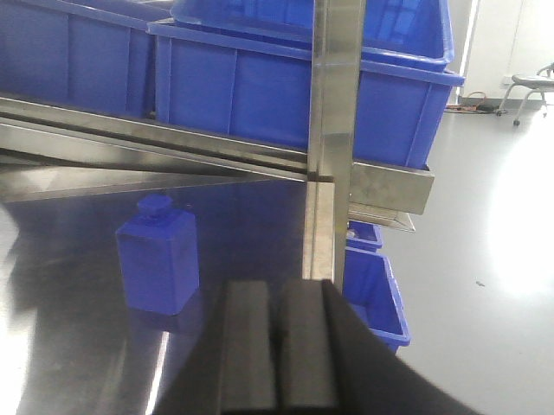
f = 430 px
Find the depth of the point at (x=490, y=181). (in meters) 2.753 m
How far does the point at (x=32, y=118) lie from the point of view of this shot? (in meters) 0.672 m
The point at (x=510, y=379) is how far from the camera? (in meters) 1.271 m
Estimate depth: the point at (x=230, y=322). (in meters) 0.094 m
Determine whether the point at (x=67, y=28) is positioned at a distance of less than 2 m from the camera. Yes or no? yes
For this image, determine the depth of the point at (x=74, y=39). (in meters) 0.694 m
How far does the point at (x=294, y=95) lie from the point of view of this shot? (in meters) 0.646 m
